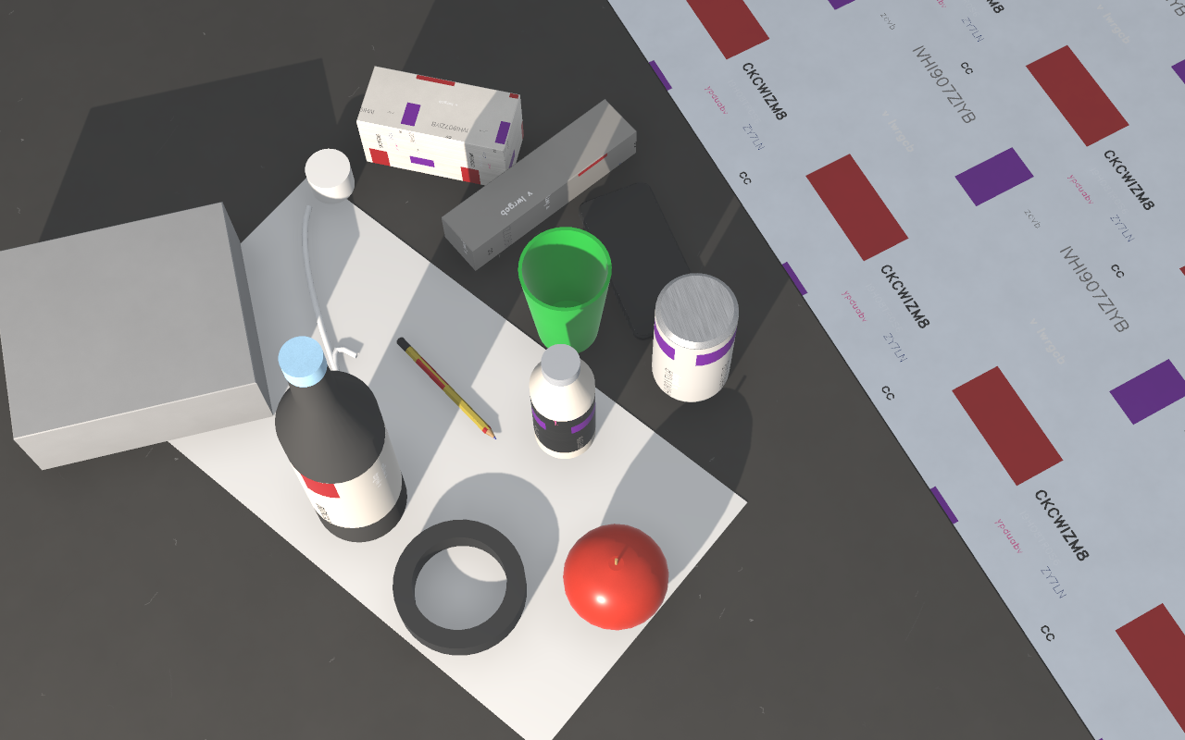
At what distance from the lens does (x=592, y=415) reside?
1372mm

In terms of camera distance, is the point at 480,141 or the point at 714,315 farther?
the point at 480,141

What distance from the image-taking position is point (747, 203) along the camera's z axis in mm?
2342

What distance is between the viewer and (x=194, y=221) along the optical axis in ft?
4.68

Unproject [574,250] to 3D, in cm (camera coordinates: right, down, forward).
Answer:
(-1.5, -9.9, 140.1)

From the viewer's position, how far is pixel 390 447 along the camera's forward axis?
129.9 cm

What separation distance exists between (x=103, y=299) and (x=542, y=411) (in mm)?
380

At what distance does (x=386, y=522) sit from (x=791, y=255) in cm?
106.8

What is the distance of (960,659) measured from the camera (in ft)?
4.45

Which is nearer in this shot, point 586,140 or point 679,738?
point 679,738

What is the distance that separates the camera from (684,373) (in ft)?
4.53

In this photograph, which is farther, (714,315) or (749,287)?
(749,287)

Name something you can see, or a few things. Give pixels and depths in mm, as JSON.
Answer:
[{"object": "box", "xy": [130, 337], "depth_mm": 1385}]

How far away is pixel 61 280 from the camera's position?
4.611 feet

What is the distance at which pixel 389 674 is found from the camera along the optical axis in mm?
1354

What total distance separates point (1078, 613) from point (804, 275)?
565 millimetres

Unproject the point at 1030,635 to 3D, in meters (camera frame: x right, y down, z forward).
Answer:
(0.542, 0.329, 2.107)

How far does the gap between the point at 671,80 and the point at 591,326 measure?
1.08m
